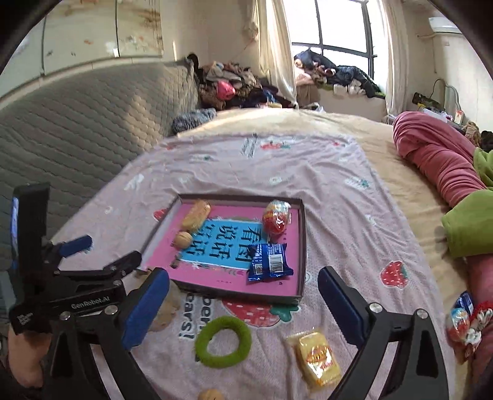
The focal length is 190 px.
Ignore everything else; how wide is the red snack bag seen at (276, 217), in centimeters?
About 5.0 cm

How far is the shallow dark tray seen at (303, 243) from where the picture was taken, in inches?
About 12.6 in

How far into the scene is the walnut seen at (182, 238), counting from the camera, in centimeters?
About 35.5 cm

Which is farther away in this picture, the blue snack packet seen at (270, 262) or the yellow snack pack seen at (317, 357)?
The blue snack packet

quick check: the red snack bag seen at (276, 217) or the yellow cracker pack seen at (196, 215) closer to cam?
The red snack bag

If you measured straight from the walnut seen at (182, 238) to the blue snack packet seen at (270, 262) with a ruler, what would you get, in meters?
About 0.175 m

